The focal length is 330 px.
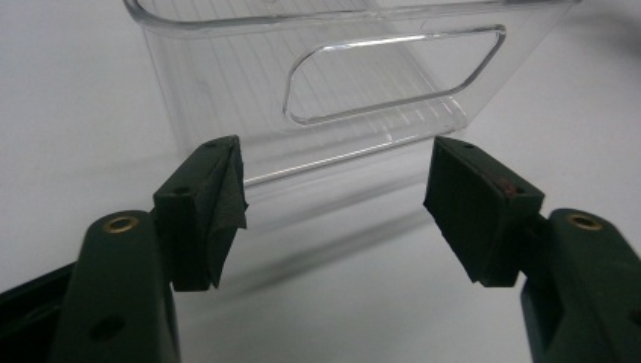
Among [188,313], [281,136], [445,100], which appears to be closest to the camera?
[188,313]

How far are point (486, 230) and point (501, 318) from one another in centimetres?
8.0

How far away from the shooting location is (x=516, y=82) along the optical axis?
8.83 inches

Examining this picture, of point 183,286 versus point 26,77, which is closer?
point 183,286

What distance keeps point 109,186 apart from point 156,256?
0.089 metres

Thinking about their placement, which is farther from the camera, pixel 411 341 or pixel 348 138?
pixel 348 138

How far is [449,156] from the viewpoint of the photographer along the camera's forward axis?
0.098 metres

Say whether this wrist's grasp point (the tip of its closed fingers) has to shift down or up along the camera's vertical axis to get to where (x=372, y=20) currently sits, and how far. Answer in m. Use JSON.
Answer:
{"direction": "up", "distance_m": 0.039}

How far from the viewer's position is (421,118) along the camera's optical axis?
0.608ft

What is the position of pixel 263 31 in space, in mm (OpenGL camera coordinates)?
(-13, 35, -77)

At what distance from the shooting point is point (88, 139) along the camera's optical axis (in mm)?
140

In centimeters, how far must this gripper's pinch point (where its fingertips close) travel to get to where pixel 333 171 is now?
5.0

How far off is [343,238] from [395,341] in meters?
0.045

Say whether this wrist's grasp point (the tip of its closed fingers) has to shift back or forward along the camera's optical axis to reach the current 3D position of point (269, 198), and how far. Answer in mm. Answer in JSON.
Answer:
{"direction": "forward", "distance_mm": 37}

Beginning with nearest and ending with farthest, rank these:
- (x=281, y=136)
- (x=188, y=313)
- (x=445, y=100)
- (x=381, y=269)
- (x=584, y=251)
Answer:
(x=584, y=251)
(x=188, y=313)
(x=381, y=269)
(x=281, y=136)
(x=445, y=100)

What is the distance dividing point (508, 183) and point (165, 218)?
0.081m

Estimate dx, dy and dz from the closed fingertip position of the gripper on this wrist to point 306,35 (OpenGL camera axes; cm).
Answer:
(-0.9, 3.6, 1.6)

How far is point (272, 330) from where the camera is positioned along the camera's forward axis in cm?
11.9

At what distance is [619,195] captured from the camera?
18.8cm

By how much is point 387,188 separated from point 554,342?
0.102 m

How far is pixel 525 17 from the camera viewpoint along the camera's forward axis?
123mm

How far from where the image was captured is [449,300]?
5.45 inches

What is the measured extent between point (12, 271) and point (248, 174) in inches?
3.45

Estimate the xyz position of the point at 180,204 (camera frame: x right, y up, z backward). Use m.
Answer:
(-0.030, -0.005, -0.070)

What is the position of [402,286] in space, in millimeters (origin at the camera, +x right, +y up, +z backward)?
(34, -44, -137)

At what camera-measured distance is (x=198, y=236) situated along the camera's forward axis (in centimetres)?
7.3

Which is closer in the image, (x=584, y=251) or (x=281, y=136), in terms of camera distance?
(x=584, y=251)
